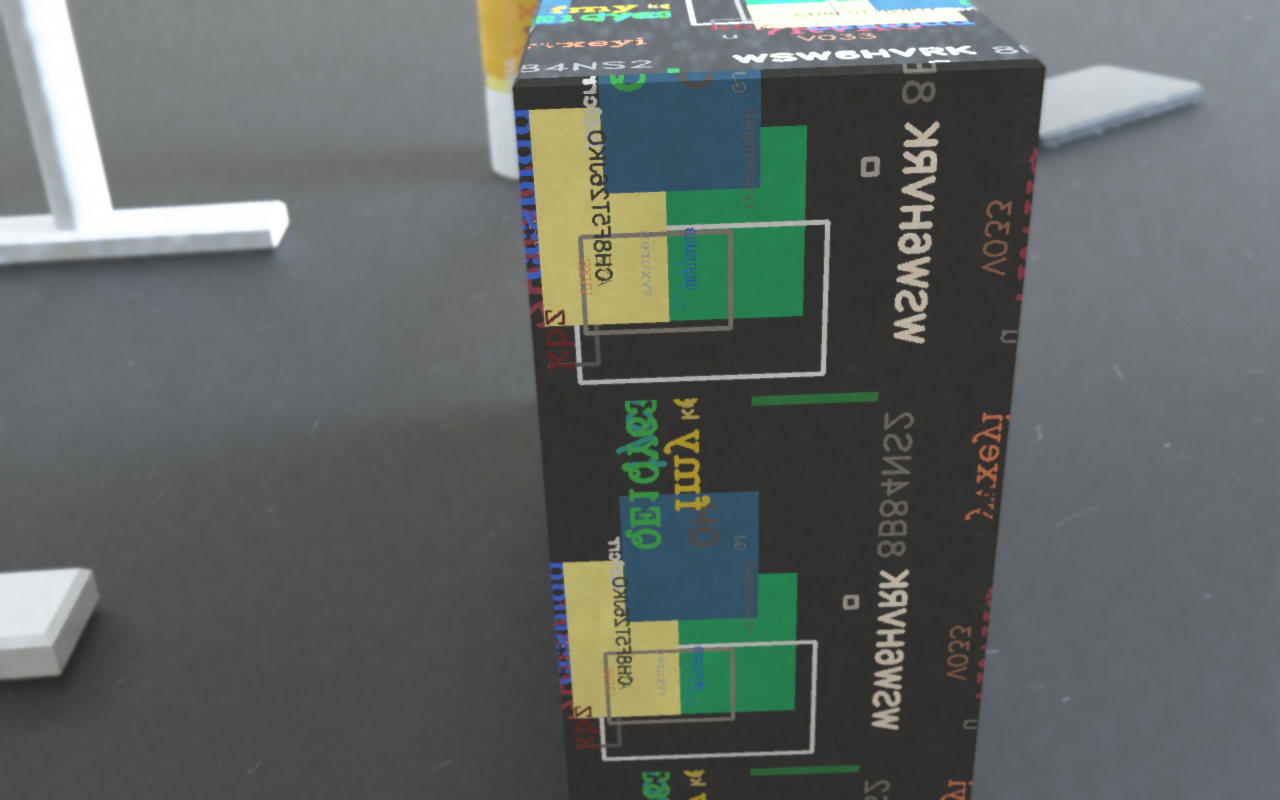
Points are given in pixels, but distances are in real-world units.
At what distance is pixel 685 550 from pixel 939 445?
0.036 m

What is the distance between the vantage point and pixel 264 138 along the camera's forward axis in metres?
0.705

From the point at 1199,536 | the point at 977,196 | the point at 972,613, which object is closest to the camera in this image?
the point at 977,196

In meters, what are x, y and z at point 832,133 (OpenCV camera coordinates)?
(0.022, -0.031, 0.153)

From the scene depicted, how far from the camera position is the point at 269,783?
0.884ft

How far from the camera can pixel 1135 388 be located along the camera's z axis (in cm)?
41.1

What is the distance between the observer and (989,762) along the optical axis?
26.7cm

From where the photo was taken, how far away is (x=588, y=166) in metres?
0.154

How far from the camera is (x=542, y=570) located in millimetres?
334

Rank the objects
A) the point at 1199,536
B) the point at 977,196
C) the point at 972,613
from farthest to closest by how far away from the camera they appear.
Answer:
the point at 1199,536, the point at 972,613, the point at 977,196

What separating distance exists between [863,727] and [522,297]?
323 mm

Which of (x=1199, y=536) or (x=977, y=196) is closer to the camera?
(x=977, y=196)

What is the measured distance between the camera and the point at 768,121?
0.152m

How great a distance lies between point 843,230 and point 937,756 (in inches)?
3.32

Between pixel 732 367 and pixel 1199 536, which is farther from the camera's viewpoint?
pixel 1199 536

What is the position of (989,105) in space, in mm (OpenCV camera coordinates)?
(40, -34, 151)

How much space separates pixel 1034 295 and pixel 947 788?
31.2 centimetres

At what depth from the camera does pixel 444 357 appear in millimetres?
450

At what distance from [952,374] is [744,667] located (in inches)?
2.06

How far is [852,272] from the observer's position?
0.526ft

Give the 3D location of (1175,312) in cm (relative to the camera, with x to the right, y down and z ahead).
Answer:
(18.7, -3.1, 46.1)

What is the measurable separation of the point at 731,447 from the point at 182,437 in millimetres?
279
